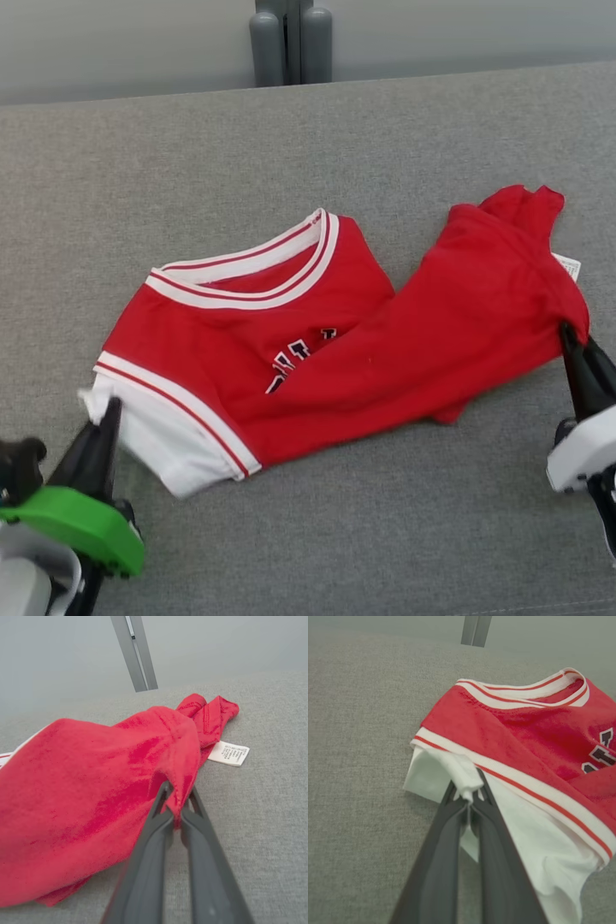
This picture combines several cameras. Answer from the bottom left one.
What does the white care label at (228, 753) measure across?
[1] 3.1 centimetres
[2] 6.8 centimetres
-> 1
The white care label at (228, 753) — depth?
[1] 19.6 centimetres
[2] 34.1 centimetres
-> 1
